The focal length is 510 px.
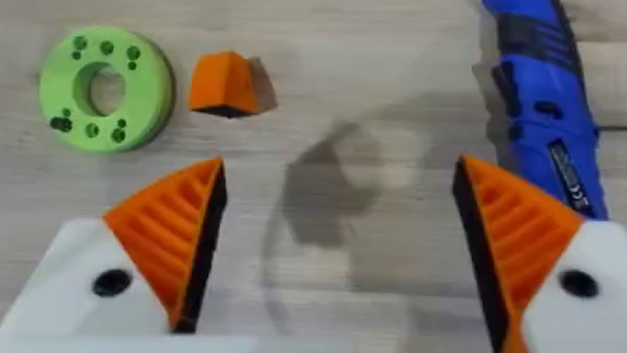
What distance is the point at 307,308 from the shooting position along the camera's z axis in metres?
0.37

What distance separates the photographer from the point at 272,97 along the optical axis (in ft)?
1.19

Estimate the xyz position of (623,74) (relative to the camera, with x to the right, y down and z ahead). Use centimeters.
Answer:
(21.1, -6.9, 33.7)

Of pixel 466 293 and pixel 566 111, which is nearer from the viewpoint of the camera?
pixel 566 111

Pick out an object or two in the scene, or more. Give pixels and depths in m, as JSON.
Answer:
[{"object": "blue screwdriver", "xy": [545, 91], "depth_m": 0.306}]

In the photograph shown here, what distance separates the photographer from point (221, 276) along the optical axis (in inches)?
14.71

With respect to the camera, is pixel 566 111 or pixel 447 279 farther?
pixel 447 279

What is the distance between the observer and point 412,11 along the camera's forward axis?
350 millimetres

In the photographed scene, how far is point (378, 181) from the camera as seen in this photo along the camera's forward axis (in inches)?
14.10

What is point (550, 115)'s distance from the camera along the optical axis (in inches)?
12.02

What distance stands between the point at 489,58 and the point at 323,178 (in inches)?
5.59

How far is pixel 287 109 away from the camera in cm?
36.2

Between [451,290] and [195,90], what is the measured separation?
0.22m

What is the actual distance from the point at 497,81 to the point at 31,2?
13.34 inches

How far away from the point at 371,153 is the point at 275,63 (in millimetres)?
94

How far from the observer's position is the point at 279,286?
14.55 inches

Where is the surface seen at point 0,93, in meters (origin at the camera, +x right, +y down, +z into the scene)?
(-0.231, -0.062, 0.384)
